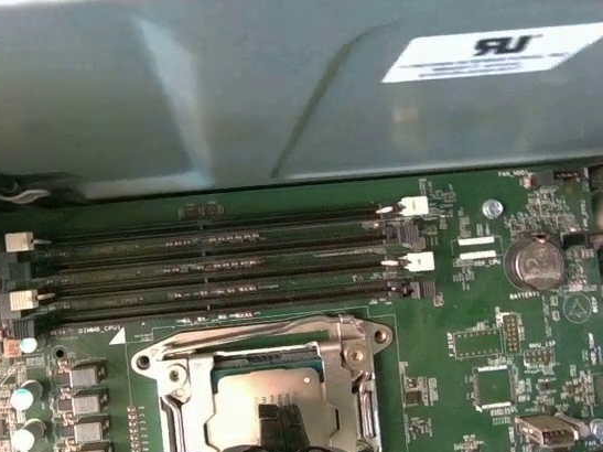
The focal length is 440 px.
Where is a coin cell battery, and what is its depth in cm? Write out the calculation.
Position in the image: (536, 262)
Edge pixels: (504, 261), (564, 261)
Size in pixels = 564 - 504 = 60 px
Physical size ≈ 2.3 cm
Distance from the camera = focal length × physical size / size in pixels = 440 × 2.3 / 60 = 16.9 cm
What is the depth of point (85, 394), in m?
0.163
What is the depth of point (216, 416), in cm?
16.4
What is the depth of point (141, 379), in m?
0.169
